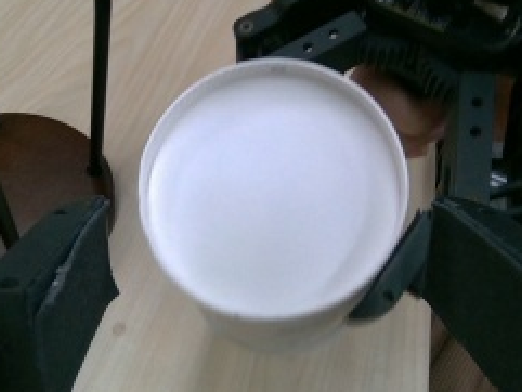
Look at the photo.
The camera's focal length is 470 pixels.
1. i need the depth for the cup at [276, 174]
Measure in centimetres. Number only.
9.5
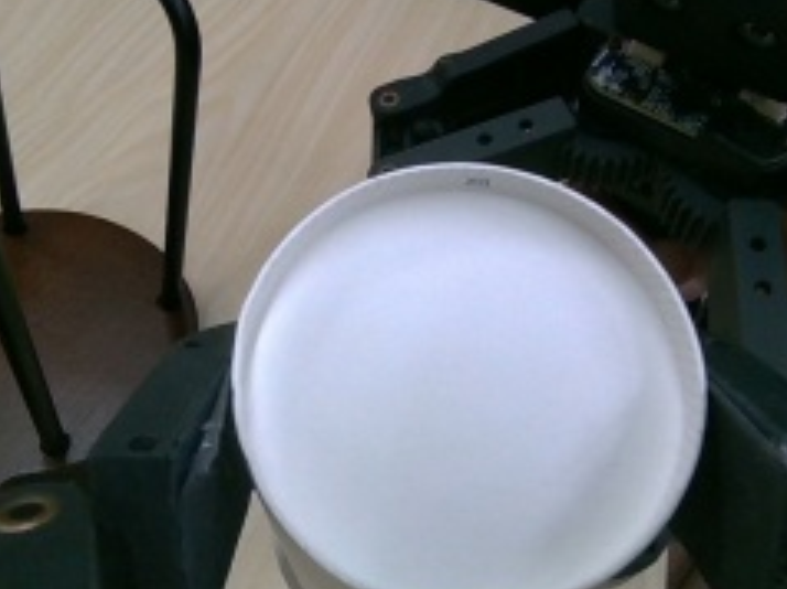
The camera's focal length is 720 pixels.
2. i need the depth for the paper cup at [471, 382]
Measure in centimetres. Number only.
8.2
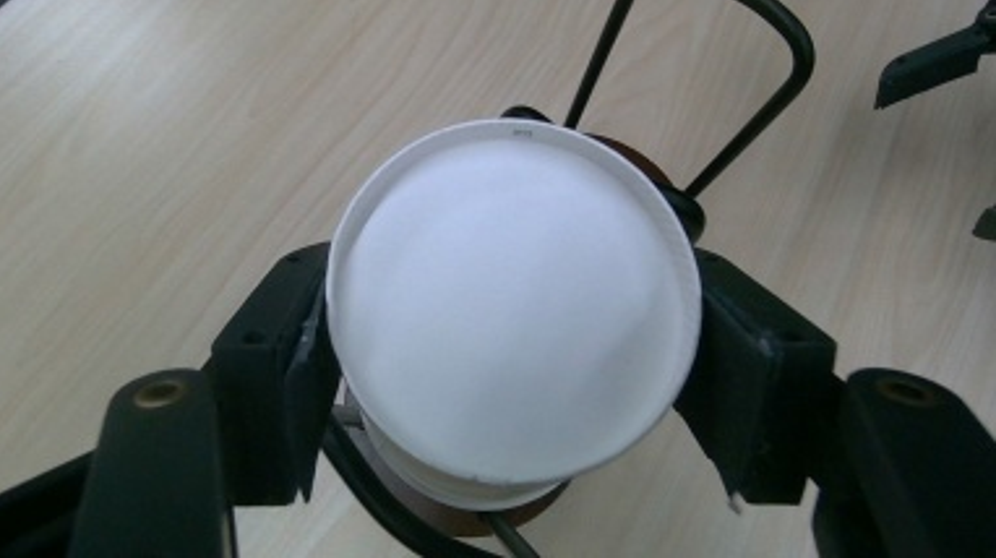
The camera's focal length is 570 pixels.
3. i need the depth for the paper cup at [514, 288]
Measure in centimetres. Number only.
8.1
